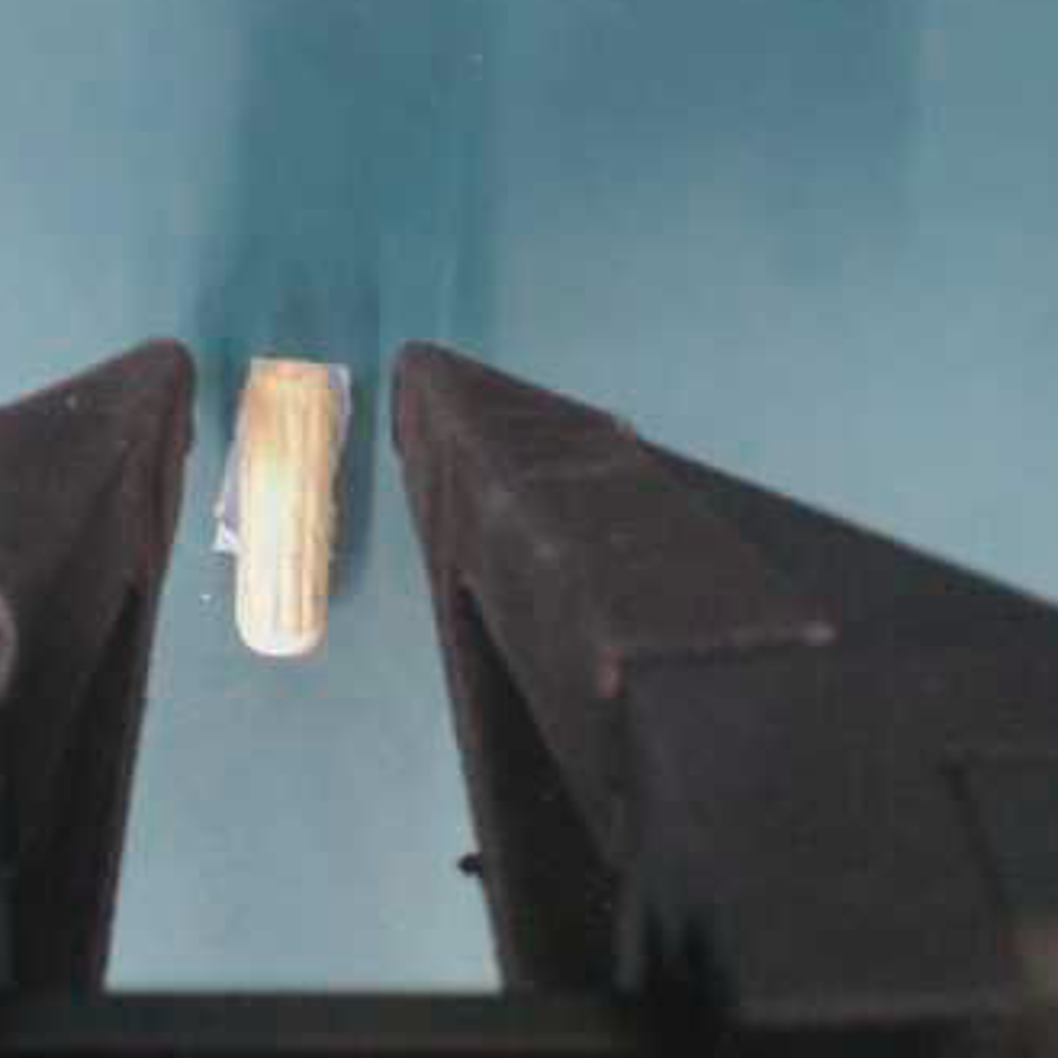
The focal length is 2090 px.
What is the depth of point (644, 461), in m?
0.117
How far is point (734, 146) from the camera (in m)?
0.182
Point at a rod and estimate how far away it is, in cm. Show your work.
Pixel: (291, 496)
Edge pixels: (286, 654), (292, 362)
Apparent span = √((292 - 286)² + (654 - 362)²) = 292 px
Real span ≈ 2.4 cm
Depth = focal length × real span / apparent span = 2090 × 2.4 / 292 = 17.2 cm
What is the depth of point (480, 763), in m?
0.133
